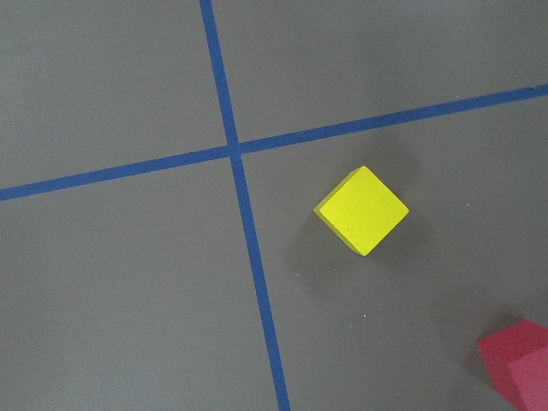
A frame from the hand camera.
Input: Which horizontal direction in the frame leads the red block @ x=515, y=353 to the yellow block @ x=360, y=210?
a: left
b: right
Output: a
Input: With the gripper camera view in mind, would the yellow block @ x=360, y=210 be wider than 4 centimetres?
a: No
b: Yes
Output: b
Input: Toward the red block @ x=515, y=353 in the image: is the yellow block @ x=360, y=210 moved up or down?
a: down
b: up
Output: a
